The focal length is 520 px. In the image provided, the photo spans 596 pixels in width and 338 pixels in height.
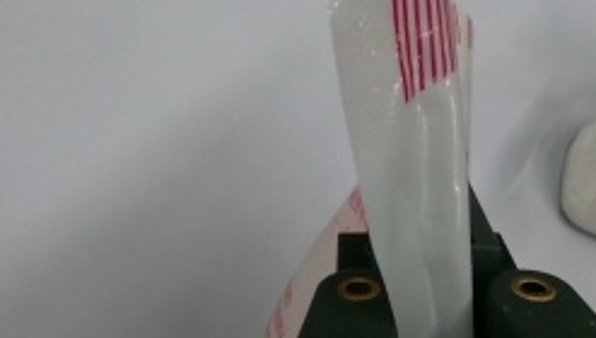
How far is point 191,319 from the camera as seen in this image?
24.1cm

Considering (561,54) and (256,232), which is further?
(561,54)

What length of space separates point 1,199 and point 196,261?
0.323 feet

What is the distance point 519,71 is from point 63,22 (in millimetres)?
297

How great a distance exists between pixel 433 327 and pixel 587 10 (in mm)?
415

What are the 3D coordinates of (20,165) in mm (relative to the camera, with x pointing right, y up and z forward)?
(-137, 2, 279)

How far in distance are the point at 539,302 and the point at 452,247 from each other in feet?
0.05

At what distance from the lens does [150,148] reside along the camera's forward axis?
0.29m

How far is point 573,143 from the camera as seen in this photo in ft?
0.97

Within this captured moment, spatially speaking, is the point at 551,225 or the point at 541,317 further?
the point at 551,225

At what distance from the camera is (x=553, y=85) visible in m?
0.34

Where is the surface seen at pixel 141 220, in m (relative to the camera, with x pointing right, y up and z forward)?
(-0.075, -0.025, 0.266)

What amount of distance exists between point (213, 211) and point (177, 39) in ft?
0.41

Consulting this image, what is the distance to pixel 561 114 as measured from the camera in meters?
0.33

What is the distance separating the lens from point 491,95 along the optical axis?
0.33 metres

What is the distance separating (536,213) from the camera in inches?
11.24

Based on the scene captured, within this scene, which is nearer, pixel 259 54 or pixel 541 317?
pixel 541 317

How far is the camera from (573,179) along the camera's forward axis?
275mm

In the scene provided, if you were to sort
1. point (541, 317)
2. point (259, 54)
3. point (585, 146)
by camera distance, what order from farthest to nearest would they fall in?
1. point (259, 54)
2. point (585, 146)
3. point (541, 317)

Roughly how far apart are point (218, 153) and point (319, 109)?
0.217 feet

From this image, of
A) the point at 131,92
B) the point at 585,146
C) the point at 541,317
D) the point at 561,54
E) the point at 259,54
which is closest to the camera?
the point at 541,317

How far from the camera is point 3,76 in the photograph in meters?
0.31

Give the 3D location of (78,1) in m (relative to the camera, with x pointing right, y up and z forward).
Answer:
(-0.137, 0.106, 0.349)
